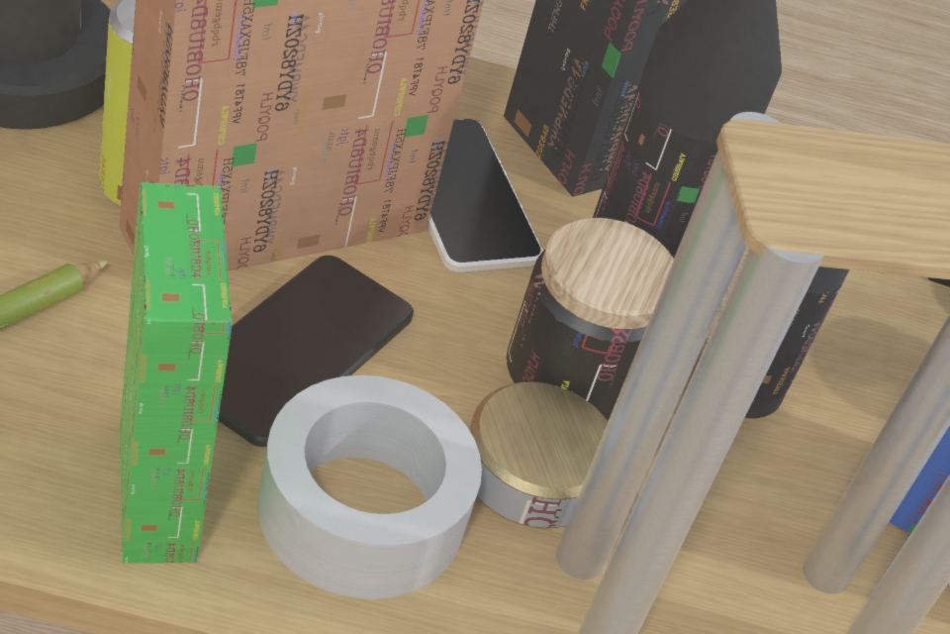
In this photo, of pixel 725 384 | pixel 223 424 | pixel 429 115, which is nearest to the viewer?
pixel 725 384

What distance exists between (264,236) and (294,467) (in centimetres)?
19.9

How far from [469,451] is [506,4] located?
7.012 feet

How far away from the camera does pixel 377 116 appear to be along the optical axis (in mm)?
970

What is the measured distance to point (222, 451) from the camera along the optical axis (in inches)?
35.79

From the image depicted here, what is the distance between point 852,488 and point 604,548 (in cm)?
13.7

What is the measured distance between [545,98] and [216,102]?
0.959 ft

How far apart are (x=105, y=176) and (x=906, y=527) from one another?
20.86 inches

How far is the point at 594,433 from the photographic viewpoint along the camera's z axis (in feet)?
3.045

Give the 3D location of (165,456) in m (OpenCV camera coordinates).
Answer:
(-0.149, 0.067, 0.787)

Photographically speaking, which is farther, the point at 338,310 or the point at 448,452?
the point at 338,310

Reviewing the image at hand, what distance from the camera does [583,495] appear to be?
0.863m

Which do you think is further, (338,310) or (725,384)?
(338,310)

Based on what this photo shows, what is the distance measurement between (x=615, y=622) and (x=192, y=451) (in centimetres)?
22.5

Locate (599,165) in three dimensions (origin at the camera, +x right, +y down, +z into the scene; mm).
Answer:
(85, -103, 1115)

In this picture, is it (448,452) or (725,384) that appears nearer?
(725,384)

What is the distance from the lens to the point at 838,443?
3.323 ft

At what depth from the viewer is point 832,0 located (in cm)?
316.4

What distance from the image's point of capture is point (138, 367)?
2.480 ft

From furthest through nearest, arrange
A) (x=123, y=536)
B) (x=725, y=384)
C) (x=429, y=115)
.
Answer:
(x=429, y=115)
(x=123, y=536)
(x=725, y=384)

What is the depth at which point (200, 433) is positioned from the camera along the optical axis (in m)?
0.779

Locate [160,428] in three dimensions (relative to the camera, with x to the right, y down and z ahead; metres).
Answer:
(-0.148, 0.052, 0.771)

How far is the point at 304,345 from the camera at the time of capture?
38.03 inches
